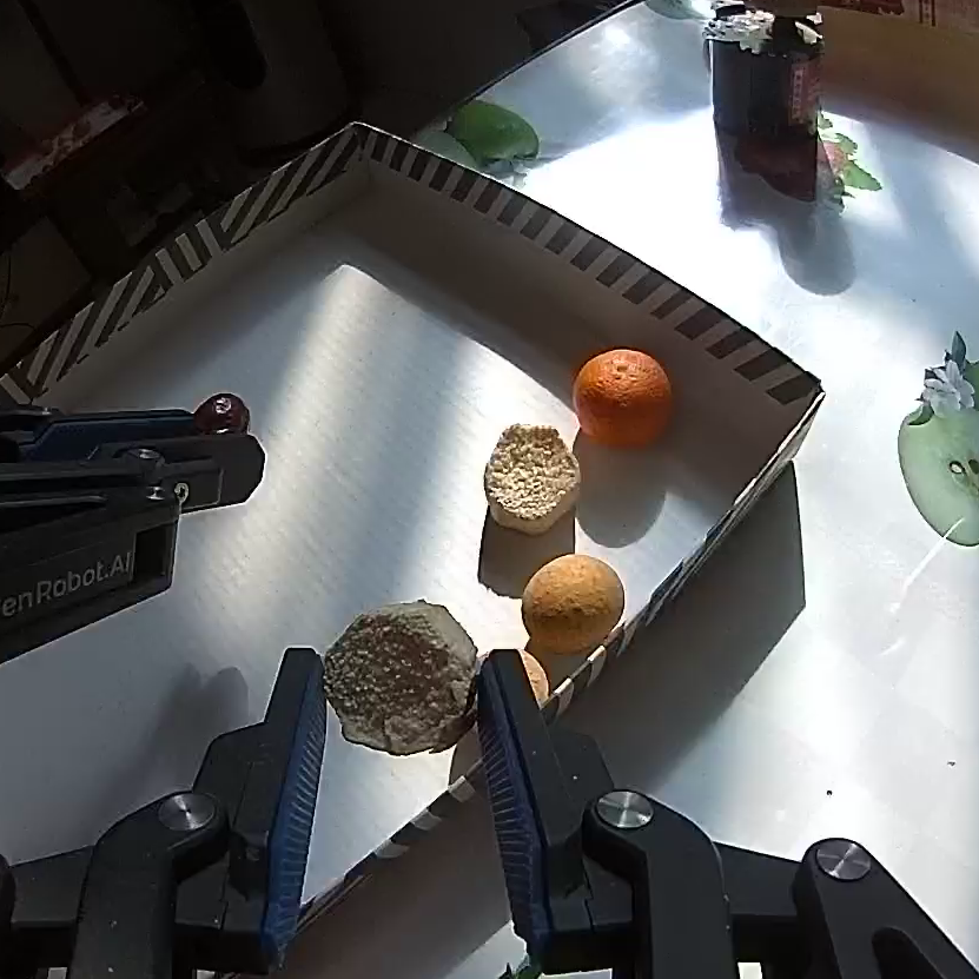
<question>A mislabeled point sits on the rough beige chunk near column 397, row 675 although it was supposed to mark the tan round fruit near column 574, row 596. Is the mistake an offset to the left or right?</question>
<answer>left</answer>
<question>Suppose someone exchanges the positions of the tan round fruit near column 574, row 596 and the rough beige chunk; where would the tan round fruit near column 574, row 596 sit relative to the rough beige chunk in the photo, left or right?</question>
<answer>left</answer>
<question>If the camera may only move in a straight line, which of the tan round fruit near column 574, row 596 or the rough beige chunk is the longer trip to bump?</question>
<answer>the tan round fruit</answer>
